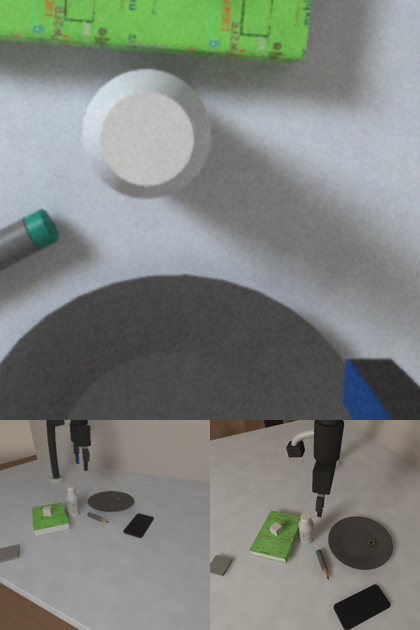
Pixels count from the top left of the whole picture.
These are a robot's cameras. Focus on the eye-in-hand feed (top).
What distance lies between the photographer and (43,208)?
0.318 m

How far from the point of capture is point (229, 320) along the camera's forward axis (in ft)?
1.065

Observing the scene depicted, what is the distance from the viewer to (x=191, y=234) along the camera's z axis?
0.328m

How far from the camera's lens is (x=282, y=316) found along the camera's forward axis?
0.323m

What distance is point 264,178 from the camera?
32.8cm

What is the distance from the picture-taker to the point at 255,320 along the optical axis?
1.065 ft

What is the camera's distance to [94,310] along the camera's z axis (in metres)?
0.314

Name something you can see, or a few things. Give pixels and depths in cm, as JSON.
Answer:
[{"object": "bottle", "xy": [146, 133], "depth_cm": 20.0}]

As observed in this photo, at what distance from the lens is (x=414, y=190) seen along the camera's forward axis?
337 mm

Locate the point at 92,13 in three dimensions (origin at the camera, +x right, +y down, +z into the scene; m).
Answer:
(-0.053, -0.089, 0.280)
